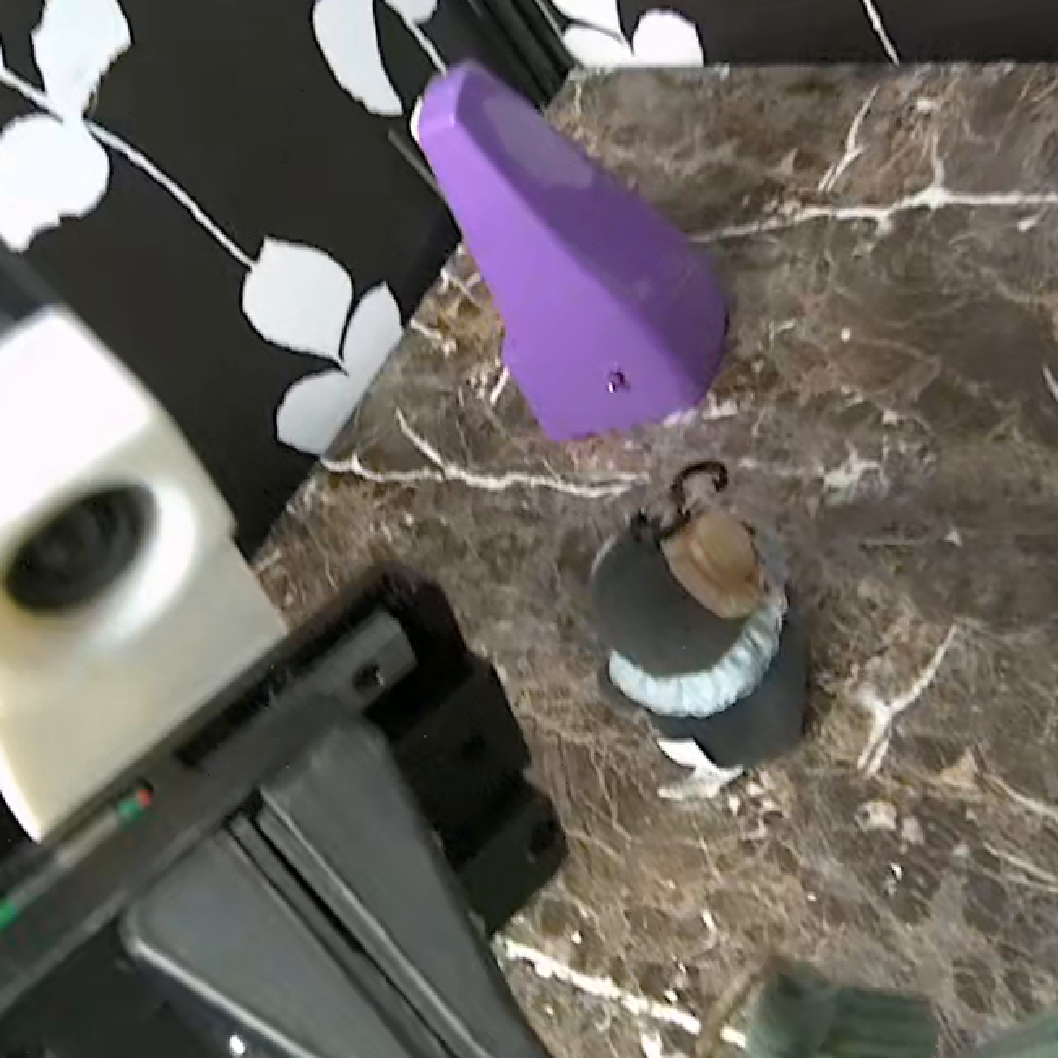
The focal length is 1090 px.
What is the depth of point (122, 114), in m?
0.699
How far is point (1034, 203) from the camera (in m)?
0.533
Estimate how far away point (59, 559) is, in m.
0.119
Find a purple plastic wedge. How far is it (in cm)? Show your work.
Location: (599, 279)
Endpoints: (525, 101), (649, 421)
Size in the image = √((649 - 525)² + (421 - 101)²) = 343 px
Real size ≈ 17.1 cm
Depth = focal length · real size / size in the image = 1090 · 17.1 / 343 = 54.3 cm
